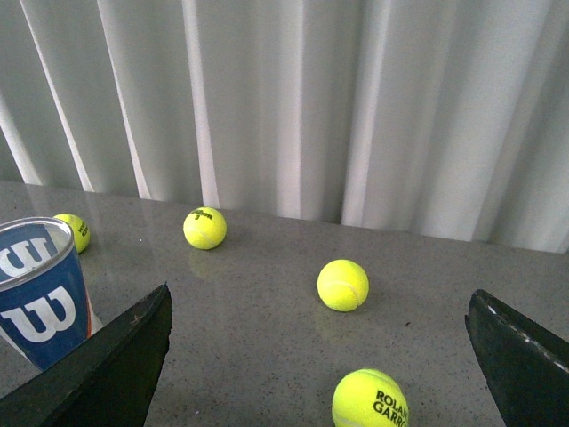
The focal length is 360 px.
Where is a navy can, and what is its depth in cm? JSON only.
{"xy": [48, 318], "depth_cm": 23.0}
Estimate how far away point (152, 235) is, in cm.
62.8
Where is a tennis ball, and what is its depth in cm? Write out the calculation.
Position in the image: (368, 399)
Opposite edges: (333, 397), (404, 397)
Span in the image = 404 - 333 = 71 px
True span ≈ 6.2 cm
Distance = focal length * true span / span in the image = 360 * 6.2 / 71 = 31.4 cm
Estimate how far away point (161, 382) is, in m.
0.38
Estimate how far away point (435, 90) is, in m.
0.54
